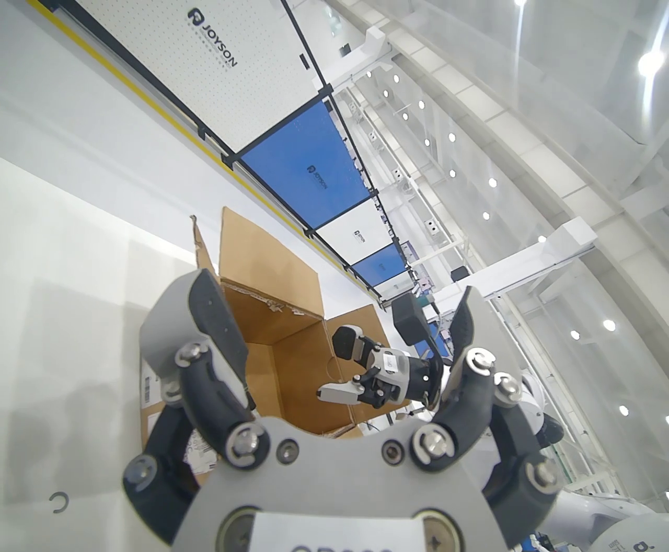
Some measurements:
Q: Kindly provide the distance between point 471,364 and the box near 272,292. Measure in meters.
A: 0.378m
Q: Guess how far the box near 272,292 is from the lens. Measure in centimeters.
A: 42.2cm
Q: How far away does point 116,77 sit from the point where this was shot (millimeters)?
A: 1444mm
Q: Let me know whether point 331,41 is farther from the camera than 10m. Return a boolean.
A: False
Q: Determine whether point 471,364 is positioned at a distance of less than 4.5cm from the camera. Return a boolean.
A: False
